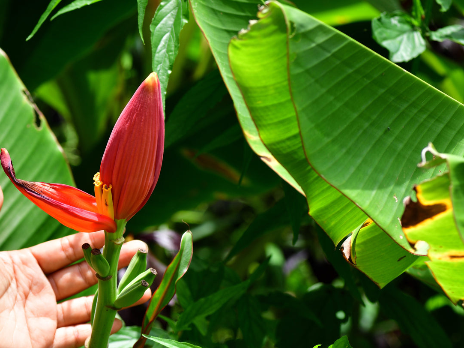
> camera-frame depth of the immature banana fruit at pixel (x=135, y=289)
44.5 centimetres
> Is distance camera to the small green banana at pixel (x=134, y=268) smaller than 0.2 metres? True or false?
false
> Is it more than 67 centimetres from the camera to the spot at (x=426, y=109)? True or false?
false
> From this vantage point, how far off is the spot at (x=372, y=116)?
43.1 centimetres
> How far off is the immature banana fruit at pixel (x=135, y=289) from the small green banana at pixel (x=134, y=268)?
3.3 centimetres
